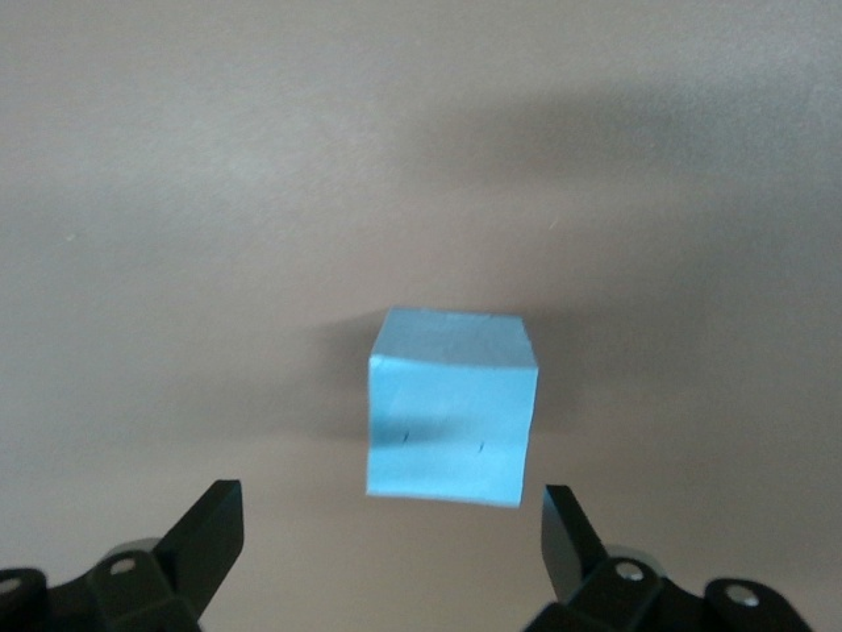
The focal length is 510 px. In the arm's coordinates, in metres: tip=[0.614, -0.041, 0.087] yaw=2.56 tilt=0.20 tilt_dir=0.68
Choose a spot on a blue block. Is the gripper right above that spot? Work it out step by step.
Blue block: at (451, 375)
Where the gripper would land: (402, 466)
Gap right in the image ≈ 0.019 m
Gap up in the image ≈ 0.036 m
Image right, in the arm's axes = (cos(yaw), sin(yaw)) = (cos(2.56), sin(2.56)) = (-0.836, 0.549)
Image up, in the arm's axes = (-sin(yaw), cos(yaw)) = (-0.549, -0.836)
Move = gap right * image right + gap up * image up = 0.019 * (-0.836, 0.549) + 0.036 * (-0.549, -0.836) = (-0.036, -0.020) m
Goal = tip + move = (0.614, -0.041) + (-0.036, -0.020) = (0.578, -0.061) m
Distance to move = sqrt((-0.036)^2 + (-0.020)^2) = 0.041 m
Lined up (within 0.02 m)? 0.041 >= 0.02, so no
